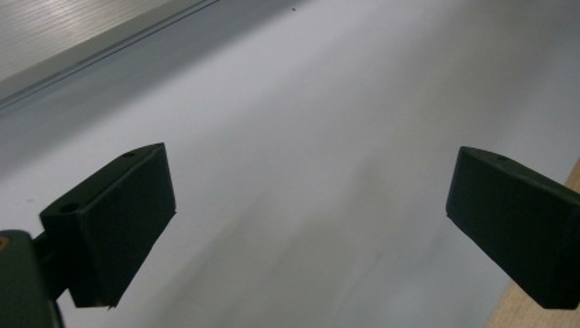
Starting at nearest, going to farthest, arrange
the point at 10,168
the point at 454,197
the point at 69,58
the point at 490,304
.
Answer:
the point at 454,197 < the point at 490,304 < the point at 10,168 < the point at 69,58

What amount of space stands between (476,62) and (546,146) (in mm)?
70

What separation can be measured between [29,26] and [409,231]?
24.1 cm

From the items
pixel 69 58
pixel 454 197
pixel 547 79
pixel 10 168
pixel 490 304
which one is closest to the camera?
pixel 454 197

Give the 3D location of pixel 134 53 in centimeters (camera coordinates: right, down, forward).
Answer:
(-9.8, -7.0, 18.7)

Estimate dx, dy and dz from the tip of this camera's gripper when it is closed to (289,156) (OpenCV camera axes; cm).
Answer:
(-1.0, -0.6, 3.9)

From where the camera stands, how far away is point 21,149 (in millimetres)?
147

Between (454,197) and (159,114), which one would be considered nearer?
(454,197)

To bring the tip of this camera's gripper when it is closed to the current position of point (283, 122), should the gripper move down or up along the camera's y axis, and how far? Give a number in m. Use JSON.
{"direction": "up", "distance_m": 0.025}

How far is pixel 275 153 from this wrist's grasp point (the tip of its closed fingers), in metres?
0.044

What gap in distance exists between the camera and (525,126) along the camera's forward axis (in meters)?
0.166

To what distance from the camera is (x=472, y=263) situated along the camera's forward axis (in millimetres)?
125

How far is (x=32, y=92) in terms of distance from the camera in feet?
0.537

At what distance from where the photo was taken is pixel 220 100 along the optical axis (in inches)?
6.64

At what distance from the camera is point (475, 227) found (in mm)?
85

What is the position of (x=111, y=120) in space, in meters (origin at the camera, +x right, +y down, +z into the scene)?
(-0.096, -0.023, 0.158)

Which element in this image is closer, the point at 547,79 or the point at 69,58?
the point at 69,58

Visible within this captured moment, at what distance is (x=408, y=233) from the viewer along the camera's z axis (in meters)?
0.131

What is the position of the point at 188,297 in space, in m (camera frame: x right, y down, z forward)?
(-0.040, 0.051, 0.114)

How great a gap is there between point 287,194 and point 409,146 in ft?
0.229

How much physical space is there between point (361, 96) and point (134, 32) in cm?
14.6

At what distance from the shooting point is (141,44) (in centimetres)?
19.2

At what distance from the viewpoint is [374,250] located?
12.6 centimetres

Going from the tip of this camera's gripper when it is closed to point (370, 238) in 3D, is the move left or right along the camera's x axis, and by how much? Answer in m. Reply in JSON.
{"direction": "right", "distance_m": 0.025}

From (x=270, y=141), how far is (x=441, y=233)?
9.1cm

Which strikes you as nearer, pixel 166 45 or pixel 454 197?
pixel 454 197

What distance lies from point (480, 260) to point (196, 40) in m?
0.202
